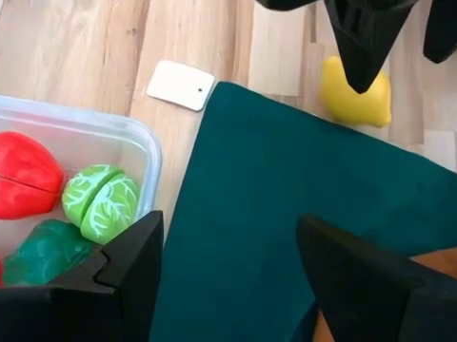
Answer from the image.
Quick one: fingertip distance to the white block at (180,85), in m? That's about 0.177 metres.
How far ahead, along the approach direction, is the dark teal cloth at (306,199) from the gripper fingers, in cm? 10.9 centimetres or so.
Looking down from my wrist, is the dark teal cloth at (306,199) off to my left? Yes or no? no
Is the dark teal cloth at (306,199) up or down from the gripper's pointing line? Move down.
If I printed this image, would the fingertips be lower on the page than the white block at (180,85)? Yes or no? Yes.
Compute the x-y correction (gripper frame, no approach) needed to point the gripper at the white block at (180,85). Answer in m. Move the gripper 0.026 metres to the left and 0.035 metres up.
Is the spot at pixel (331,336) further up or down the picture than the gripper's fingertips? In the picture, the spot at pixel (331,336) appears further down.
